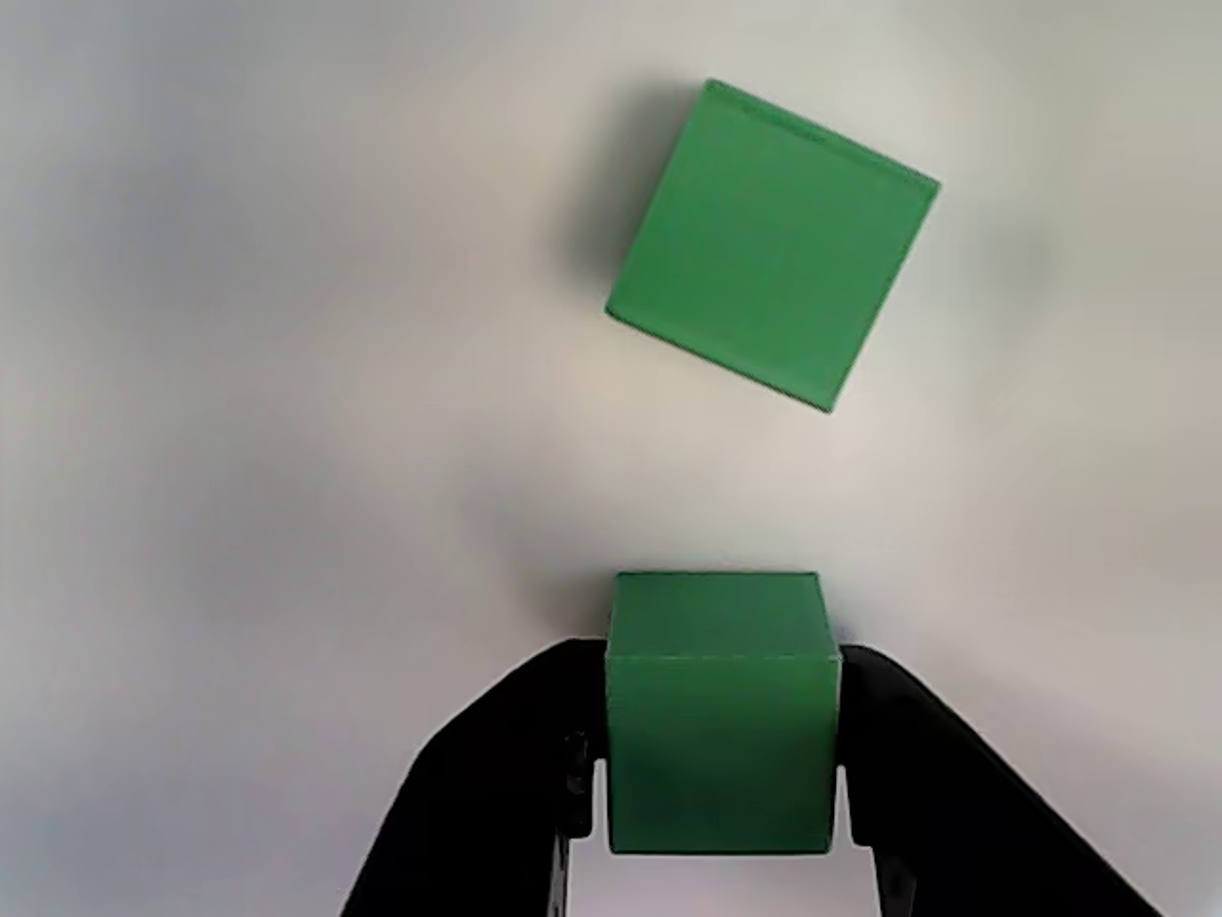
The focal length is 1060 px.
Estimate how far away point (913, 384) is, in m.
0.11
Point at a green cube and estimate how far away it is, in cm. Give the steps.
Position in the image: (722, 660)
Endpoints: (608, 714), (835, 714)
Span in the image = 835 - 608 = 227 px
True span ≈ 2.2 cm
Depth = focal length × true span / span in the image = 1060 × 2.2 / 227 = 10.3 cm
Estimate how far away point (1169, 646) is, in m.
0.11
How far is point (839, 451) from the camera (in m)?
0.11
